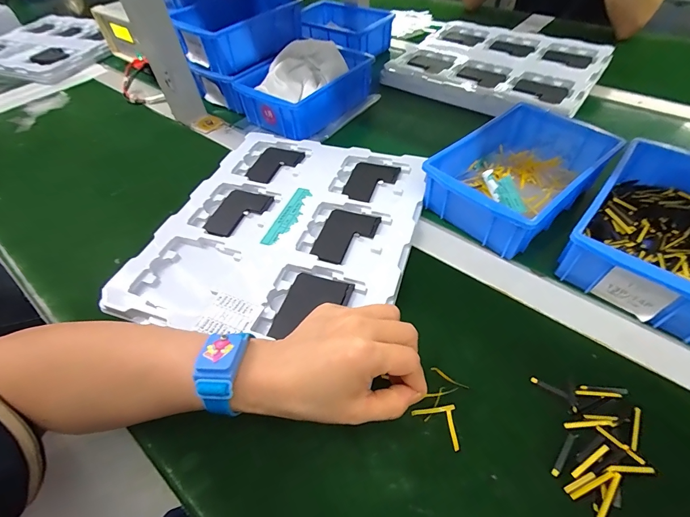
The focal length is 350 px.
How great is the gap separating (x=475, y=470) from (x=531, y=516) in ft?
0.133

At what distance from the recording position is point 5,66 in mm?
778

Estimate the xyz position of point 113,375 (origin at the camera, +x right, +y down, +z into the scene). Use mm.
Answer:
(-167, 85, 250)

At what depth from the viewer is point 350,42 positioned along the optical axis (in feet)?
2.080

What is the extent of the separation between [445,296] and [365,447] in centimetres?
15.9

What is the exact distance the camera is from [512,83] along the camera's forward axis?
57.3 cm

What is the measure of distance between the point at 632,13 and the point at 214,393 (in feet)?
3.167

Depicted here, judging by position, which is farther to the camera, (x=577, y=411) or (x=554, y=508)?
(x=577, y=411)

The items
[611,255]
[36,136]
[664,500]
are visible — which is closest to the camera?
[664,500]

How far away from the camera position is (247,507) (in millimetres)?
241

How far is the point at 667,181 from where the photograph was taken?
39.4 cm

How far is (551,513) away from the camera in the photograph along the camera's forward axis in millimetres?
230

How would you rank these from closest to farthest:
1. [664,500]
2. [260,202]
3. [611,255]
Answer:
1. [664,500]
2. [611,255]
3. [260,202]

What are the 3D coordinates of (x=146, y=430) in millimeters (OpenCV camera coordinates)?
(-155, 135, 271)

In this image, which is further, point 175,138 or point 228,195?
point 175,138

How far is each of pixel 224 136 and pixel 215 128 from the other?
0.018 m

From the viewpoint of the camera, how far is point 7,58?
782mm

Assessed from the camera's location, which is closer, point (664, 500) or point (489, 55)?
point (664, 500)

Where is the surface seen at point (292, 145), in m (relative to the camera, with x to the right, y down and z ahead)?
(-0.077, -0.164, 0.504)

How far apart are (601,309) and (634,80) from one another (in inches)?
23.90

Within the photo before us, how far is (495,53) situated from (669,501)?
2.275ft

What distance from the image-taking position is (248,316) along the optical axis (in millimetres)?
325

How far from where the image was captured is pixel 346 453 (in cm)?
25.8
